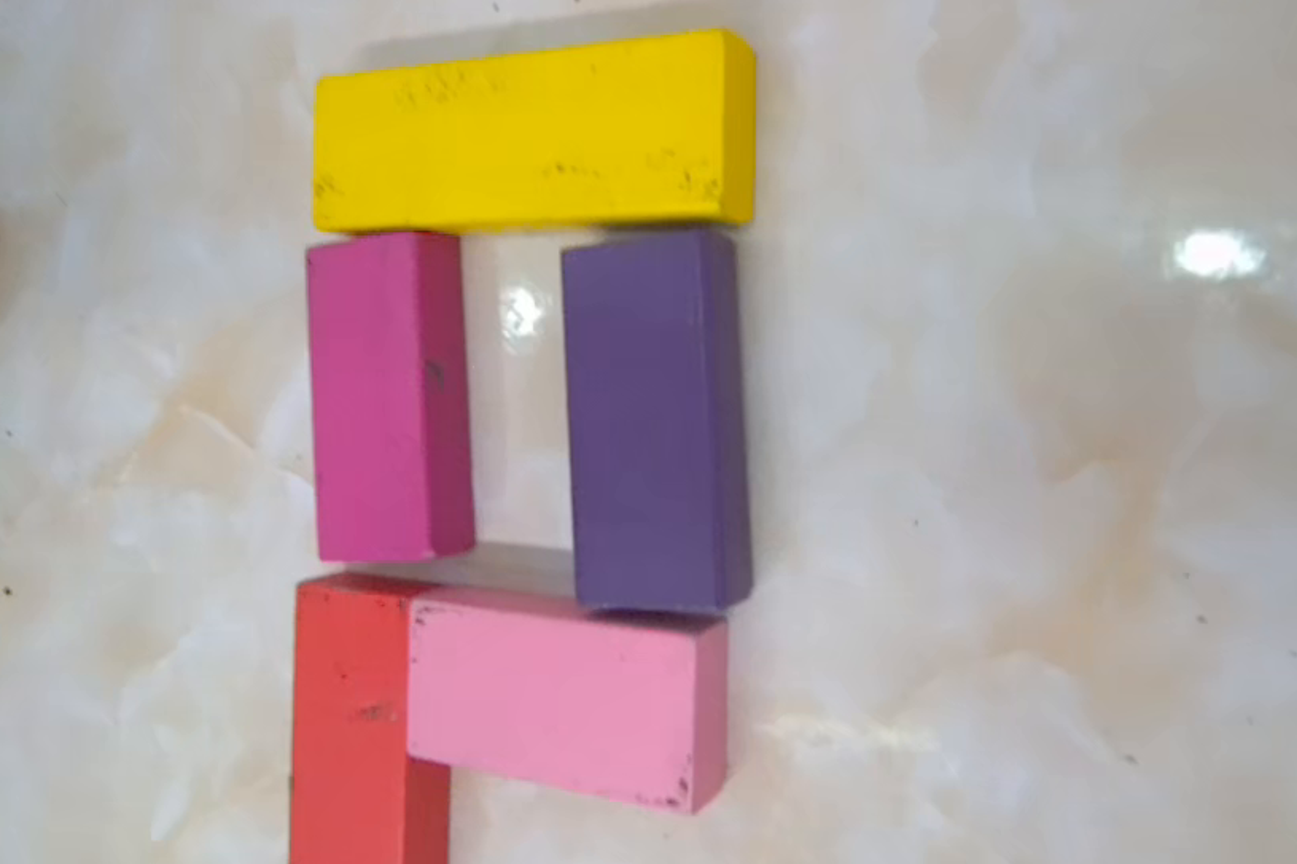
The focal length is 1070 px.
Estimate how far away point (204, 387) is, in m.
0.252
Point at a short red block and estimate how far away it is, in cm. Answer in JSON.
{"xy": [366, 794], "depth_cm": 21.0}
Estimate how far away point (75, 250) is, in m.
0.271
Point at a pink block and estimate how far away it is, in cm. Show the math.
Pixel: (557, 696)
Edges: (556, 787), (579, 607)
Size in the image = sqrt((579 - 556)^2 + (787 - 607)^2) = 181 px
True size: about 3.1 cm
Distance from the camera = focal length * true size / size in the image = 1070 * 3.1 / 181 = 18.3 cm
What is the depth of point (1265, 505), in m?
0.161
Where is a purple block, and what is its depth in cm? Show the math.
Pixel: (653, 317)
Edges: (570, 427), (741, 419)
Size in the image = sqrt((741 - 570)^2 + (427 - 419)^2) = 171 px
True size: about 3.1 cm
Distance from the camera = focal length * true size / size in the image = 1070 * 3.1 / 171 = 19.4 cm
